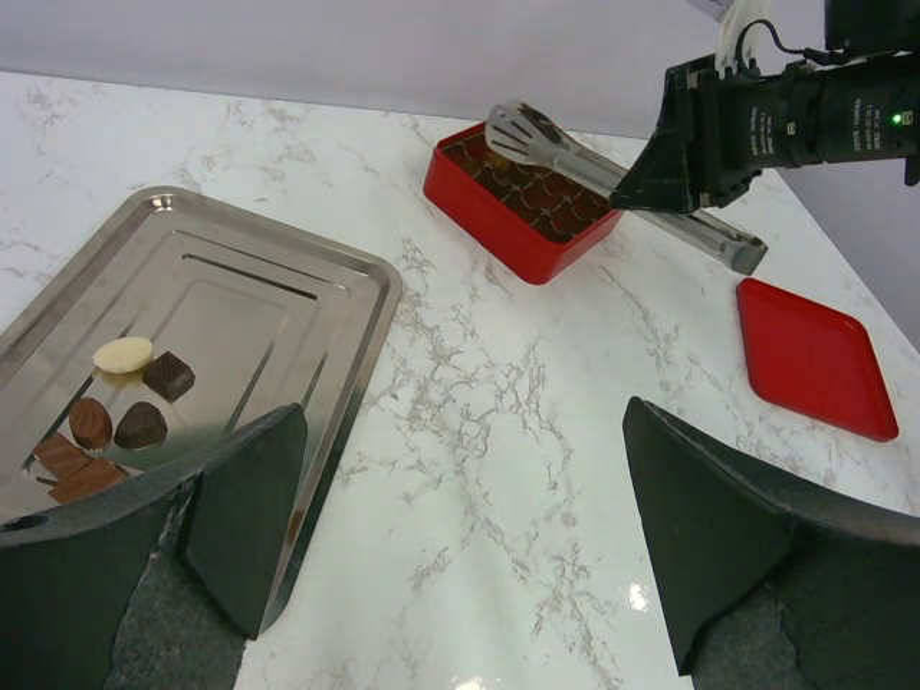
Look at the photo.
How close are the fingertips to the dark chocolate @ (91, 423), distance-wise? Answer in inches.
13.7in.

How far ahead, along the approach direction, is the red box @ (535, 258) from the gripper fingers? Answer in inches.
14.0in.

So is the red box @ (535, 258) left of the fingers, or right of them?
Right.

